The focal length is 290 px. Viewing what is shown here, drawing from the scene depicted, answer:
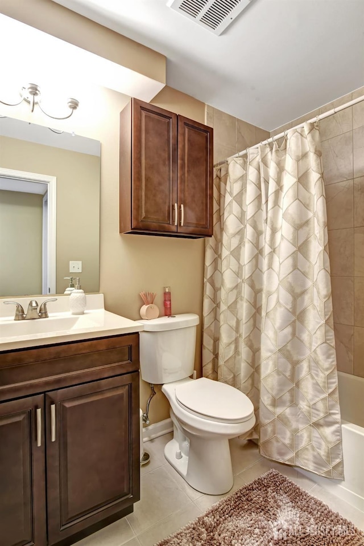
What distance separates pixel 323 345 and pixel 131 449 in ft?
3.53

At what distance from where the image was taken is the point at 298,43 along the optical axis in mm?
1607

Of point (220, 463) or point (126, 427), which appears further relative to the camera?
point (220, 463)

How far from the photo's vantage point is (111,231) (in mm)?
1806

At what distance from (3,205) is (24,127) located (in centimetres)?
42

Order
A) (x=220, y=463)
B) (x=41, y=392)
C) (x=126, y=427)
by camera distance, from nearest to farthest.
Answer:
(x=41, y=392) → (x=126, y=427) → (x=220, y=463)

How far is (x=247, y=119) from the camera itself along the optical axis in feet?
8.00

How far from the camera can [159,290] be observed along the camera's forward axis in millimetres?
2020

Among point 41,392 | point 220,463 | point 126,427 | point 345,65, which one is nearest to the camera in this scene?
point 41,392

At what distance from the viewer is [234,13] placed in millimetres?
1396

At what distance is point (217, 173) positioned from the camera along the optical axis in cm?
221

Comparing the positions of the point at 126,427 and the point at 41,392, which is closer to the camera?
the point at 41,392

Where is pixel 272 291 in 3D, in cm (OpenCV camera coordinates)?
(54, 11, 174)

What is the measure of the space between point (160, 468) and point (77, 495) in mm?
683

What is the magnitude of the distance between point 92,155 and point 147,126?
0.36 meters

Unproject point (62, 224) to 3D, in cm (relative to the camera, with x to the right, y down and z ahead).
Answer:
(-67, -27, 162)

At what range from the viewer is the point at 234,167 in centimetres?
203

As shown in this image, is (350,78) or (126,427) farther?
(350,78)

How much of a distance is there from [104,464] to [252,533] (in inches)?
28.7

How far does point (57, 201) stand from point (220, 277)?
3.98 feet

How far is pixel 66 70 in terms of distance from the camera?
1.56 m

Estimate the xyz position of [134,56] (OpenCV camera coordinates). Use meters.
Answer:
(-0.26, -1.18, 1.57)

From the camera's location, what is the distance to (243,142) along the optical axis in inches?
96.9
